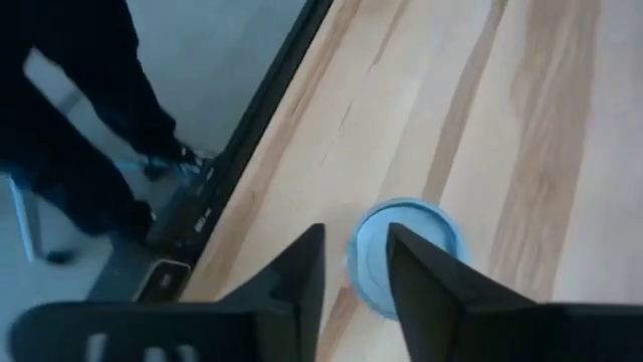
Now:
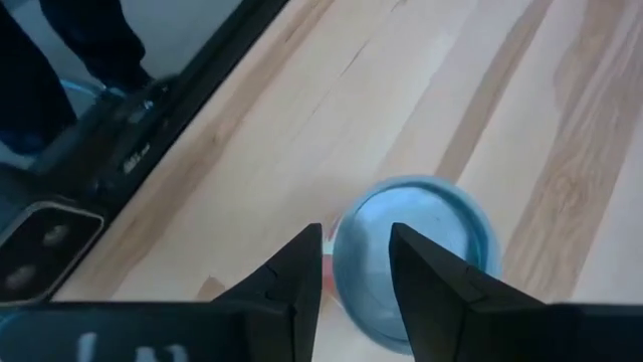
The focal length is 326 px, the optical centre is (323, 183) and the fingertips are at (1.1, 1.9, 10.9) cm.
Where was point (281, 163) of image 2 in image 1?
[305, 201]
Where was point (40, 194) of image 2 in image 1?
[156, 254]
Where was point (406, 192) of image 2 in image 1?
[395, 211]
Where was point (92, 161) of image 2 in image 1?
[179, 227]
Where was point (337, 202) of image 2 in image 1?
[350, 223]
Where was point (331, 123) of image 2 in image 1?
[337, 164]
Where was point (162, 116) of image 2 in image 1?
[215, 186]
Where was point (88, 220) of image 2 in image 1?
[181, 268]
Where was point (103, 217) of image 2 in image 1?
[189, 265]
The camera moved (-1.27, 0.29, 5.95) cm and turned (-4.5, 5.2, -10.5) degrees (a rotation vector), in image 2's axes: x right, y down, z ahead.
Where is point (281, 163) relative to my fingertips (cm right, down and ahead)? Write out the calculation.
Match in image 1: (305, 201)
Lens distortion: small
With the camera's turn undone = (305, 201) rotated by (4.5, -5.2, 10.5) degrees = (275, 169)
Disparity in x = 275 - 281 = -6 px, too small to triangulate
Depth by eye ≈ 18.2 cm
Right of the camera = (x - centre x) · depth / focal length = (281 - 323) · 18.2 / 326 = -2.3 cm
Down from the camera = (y - centre y) · depth / focal length = (163 - 183) · 18.2 / 326 = -1.1 cm
From the fingertips = (right, down, depth) - fingertips = (-2.3, -1.1, 18.2) - (1.1, 1.9, 10.9) = (-3.4, -3.0, 7.3) cm
Between the fingers? no
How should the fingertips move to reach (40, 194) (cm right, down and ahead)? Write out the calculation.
Match in image 1: (156, 254)
Lens distortion: small
With the camera's turn undone = (156, 254) rotated by (4.5, -5.2, 10.5) degrees = (110, 195)
Disparity in x = 110 - 40 = 70 px
Pixels from centre = 110 - 323 = -213 px
Depth = (focal length · move right - pixels from centre · move ahead) / disparity = (326 · (-1.27) - (-213) · 5.95) / 70 = (-414.02 - (-1267.35)) / 70 = 853.33 / 70 = 12.2 cm
Right of the camera = (x - centre x) · depth / focal length = (40 - 323) · 12.2 / 326 = -10.6 cm
Down from the camera = (y - centre y) · depth / focal length = (194 - 183) · 12.2 / 326 = 0.4 cm
From the fingertips = (right, down, depth) - fingertips = (-10.6, 0.4, 12.2) - (1.1, 1.9, 10.9) = (-11.7, -1.5, 1.3) cm
Between the fingers? no
